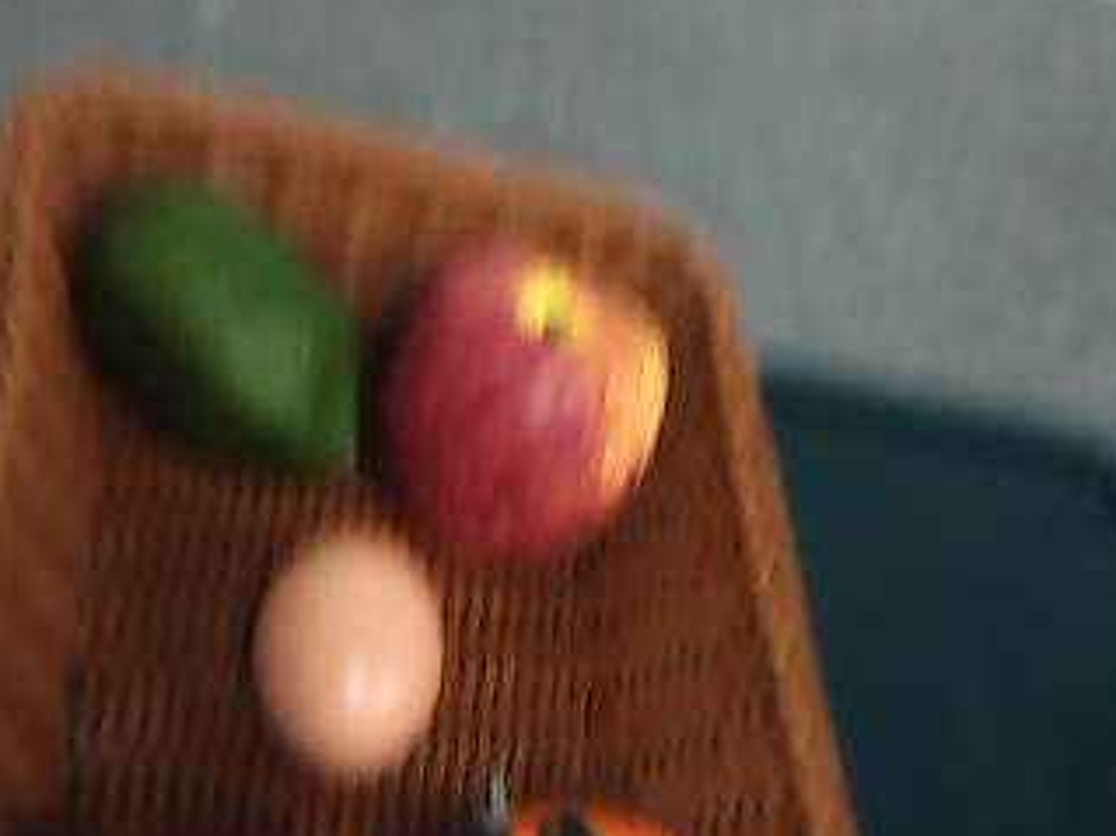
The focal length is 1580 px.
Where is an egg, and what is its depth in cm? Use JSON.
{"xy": [348, 645], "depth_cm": 34.7}
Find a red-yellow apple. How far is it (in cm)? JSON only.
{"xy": [519, 418], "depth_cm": 37.3}
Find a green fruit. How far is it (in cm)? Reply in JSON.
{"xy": [208, 320], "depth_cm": 37.1}
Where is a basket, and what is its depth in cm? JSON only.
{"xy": [78, 739], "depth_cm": 35.4}
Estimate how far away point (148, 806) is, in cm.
35.3
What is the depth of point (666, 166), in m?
0.570
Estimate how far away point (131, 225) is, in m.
0.378
